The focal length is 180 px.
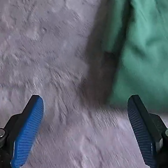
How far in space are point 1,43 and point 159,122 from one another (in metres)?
0.177

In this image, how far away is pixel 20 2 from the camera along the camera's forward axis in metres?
0.187

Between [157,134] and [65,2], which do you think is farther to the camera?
[65,2]

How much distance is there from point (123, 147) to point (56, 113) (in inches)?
2.84

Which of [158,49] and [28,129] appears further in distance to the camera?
[158,49]

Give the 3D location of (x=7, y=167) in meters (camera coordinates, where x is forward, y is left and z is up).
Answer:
(0.065, 0.032, -0.038)

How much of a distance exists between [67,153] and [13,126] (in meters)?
0.092

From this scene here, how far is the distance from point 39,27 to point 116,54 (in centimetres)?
8.8

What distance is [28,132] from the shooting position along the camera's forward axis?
9.0 cm

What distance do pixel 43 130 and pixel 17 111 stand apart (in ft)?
0.106

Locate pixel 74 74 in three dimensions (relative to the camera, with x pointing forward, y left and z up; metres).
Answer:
(0.172, 0.009, 0.010)

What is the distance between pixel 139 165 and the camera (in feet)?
0.518

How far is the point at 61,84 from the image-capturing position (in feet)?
0.560

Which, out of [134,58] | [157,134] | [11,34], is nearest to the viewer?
[157,134]

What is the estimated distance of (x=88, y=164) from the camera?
162mm

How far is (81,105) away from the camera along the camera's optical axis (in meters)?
0.167

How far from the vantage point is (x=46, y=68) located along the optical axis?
0.174m

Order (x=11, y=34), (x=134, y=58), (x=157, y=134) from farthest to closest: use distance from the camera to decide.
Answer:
(x=11, y=34) > (x=134, y=58) > (x=157, y=134)

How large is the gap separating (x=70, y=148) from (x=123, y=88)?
76 millimetres

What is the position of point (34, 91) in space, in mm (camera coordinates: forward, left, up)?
(171, 49, -8)

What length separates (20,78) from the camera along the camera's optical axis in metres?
0.173

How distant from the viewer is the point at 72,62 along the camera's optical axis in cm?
17.4

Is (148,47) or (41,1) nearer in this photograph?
(148,47)
